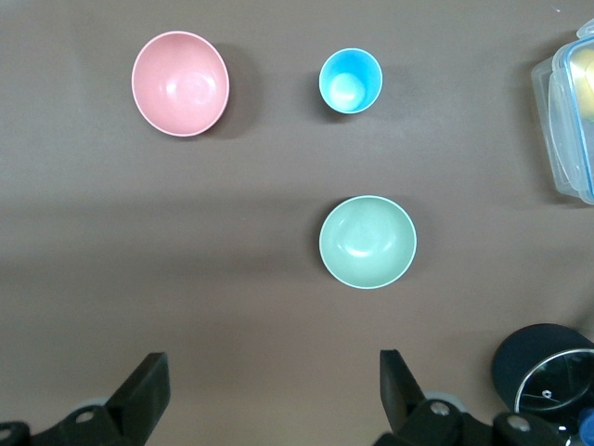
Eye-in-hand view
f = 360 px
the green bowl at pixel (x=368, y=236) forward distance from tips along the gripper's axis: 38.4cm
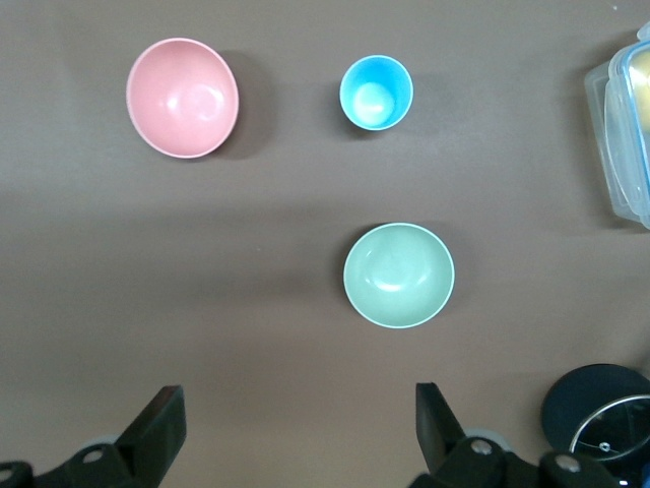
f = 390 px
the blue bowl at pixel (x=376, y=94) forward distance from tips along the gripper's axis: 34.7cm
